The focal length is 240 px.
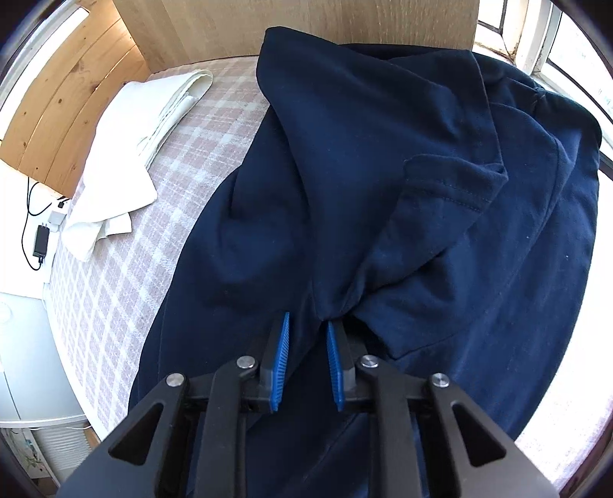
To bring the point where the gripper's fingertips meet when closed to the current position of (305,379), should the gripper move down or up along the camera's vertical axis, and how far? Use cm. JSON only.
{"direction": "down", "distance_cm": 3.5}

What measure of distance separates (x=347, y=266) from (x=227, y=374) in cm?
7.7

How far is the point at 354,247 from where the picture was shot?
0.398ft

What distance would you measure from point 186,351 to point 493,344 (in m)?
0.197

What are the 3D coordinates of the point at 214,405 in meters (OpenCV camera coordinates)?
(-0.028, 0.046, 0.057)

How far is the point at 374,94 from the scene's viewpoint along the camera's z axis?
12.6 centimetres

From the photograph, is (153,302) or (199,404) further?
(153,302)

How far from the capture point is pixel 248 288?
0.448ft

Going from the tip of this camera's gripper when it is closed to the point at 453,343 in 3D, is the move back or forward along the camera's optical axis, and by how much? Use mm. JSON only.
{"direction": "back", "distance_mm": 27}

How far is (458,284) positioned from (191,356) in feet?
0.551

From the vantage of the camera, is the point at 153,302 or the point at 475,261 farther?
the point at 153,302

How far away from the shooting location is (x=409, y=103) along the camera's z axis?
12.1 cm

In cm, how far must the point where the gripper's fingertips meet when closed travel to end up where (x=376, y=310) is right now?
3.9

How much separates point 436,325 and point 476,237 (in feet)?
0.180

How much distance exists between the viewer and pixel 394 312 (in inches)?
4.31

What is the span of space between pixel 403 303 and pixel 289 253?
6.8cm

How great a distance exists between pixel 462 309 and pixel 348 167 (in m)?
0.101

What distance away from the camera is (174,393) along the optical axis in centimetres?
6.1

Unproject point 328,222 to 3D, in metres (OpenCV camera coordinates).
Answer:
(0.012, -0.017, 0.125)

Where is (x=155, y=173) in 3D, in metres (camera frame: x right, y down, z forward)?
(-0.168, -0.089, 0.212)

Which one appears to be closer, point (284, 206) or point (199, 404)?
point (199, 404)

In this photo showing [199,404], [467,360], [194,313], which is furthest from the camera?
[194,313]

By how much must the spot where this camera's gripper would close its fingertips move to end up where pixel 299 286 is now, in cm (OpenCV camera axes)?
(-0.5, -1.9, -0.2)

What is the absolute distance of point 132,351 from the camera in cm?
17.4

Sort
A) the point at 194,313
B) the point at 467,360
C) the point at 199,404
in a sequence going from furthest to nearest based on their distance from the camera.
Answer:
the point at 194,313
the point at 467,360
the point at 199,404

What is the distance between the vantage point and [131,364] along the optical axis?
0.172 metres

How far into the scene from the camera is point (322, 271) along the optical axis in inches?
4.80
